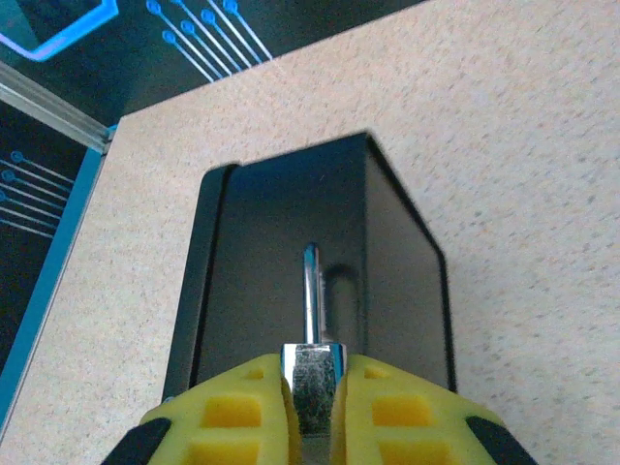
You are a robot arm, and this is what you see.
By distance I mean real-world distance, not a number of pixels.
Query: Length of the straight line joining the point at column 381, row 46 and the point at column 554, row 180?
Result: 9.4 inches
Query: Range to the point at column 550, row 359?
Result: 9.3 inches
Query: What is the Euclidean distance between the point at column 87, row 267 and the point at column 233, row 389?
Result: 22.9 inches
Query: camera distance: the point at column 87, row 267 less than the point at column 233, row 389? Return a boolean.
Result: false
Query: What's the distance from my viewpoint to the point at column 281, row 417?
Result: 2.6 inches
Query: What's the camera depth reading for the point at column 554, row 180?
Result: 10.7 inches
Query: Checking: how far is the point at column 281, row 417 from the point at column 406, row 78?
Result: 14.9 inches
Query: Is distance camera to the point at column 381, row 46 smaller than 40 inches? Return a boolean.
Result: true
